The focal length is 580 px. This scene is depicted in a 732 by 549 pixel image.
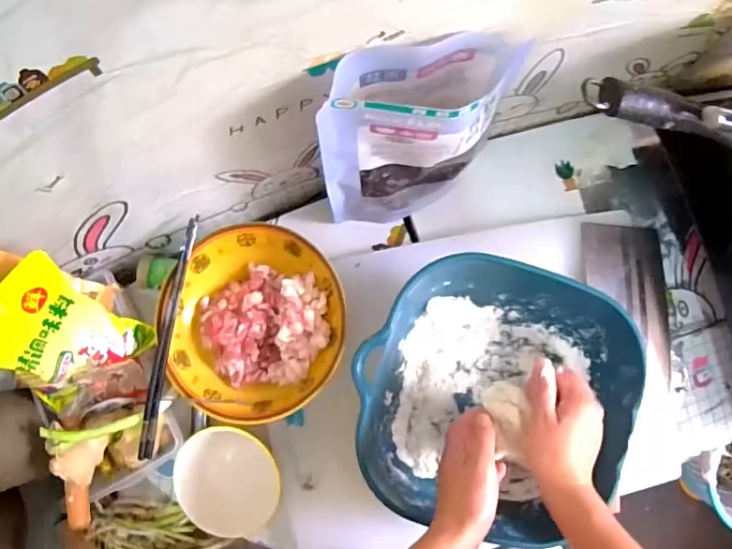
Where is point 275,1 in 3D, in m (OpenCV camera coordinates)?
(-0.054, -0.155, 0.298)

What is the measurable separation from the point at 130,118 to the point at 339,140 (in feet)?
0.517

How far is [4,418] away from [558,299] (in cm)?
56.1

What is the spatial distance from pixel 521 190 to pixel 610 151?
126 mm

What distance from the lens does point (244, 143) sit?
46.4 cm

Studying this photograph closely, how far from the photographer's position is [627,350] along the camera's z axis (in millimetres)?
509

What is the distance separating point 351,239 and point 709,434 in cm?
47.7

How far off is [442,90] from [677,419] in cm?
44.5

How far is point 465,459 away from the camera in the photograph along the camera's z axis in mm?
431

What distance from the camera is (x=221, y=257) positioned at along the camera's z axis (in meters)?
0.567

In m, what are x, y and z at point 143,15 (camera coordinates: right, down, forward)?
(-0.117, -0.139, 0.265)

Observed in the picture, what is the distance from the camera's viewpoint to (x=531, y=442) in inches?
17.32

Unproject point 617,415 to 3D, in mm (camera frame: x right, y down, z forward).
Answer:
(240, 130, 504)

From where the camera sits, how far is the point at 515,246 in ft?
1.967

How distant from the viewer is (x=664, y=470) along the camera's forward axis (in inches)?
22.10

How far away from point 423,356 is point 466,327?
54 millimetres

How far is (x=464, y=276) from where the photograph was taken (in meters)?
0.558

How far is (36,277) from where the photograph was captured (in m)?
0.406
